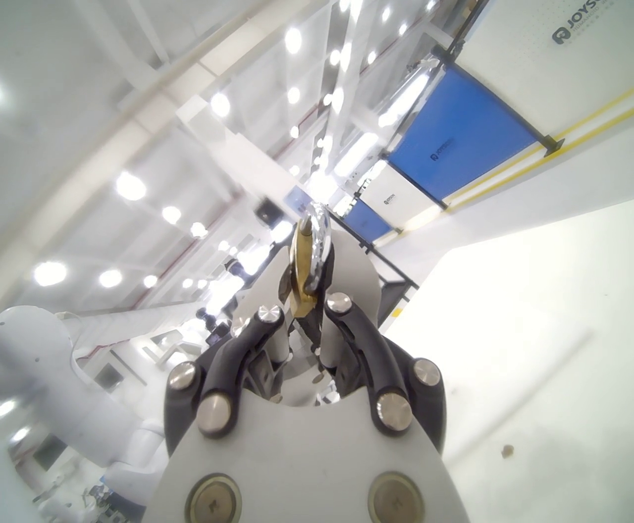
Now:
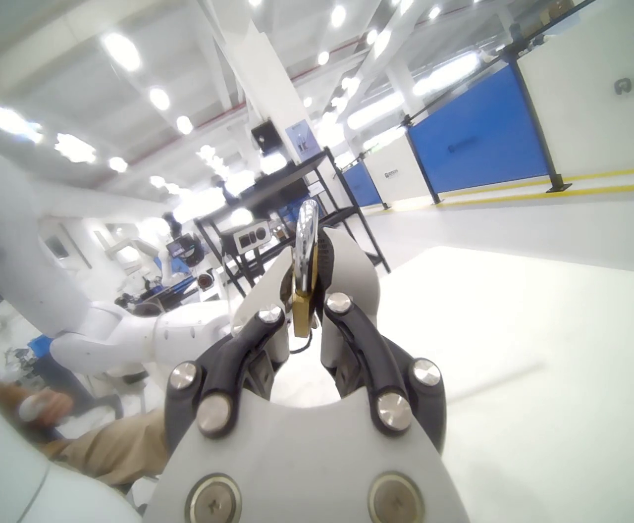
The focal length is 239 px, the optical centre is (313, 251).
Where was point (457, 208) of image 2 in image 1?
[466, 205]
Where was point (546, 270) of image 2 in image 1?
[558, 231]
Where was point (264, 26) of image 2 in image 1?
[238, 128]
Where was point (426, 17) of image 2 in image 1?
[366, 64]
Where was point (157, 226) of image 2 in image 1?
[196, 324]
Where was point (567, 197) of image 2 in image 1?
[567, 152]
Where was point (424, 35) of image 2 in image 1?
[371, 78]
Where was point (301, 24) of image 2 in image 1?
[267, 114]
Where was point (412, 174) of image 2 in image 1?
[410, 193]
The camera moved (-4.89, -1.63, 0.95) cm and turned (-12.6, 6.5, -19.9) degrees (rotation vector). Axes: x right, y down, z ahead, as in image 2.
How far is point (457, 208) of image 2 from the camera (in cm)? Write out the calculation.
In image 1: (466, 205)
Lens distortion: small
Corrected for the turn = (466, 205) rotated by (12.6, -6.5, 19.9) degrees = (451, 204)
Shift in x = 451 - 457 = -6 px, too small to triangulate
Depth by eye ≈ 257.8 cm
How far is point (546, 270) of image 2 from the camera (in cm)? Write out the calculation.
In image 1: (558, 231)
Lens distortion: too large to triangulate
Depth by eye ≈ 37.8 cm
